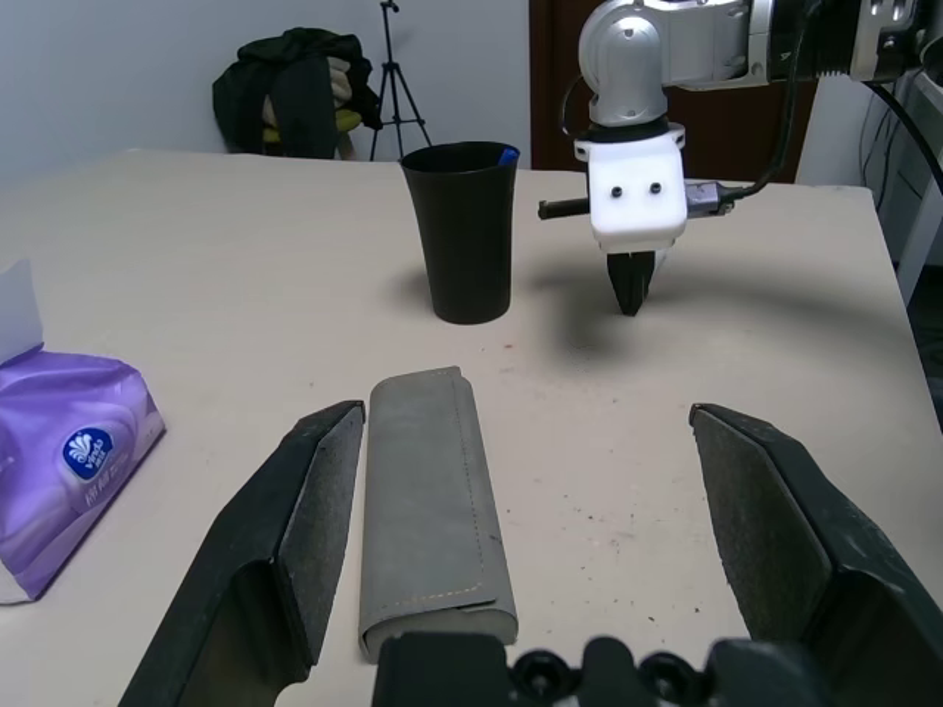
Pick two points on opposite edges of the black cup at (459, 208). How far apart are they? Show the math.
Real size: about 13.1 cm
Opposite edges: (459, 143), (459, 323)
Size in the image = 323 - 143 = 180 px
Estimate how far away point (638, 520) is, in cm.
26.4
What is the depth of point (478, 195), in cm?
36.5
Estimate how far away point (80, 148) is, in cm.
139.1
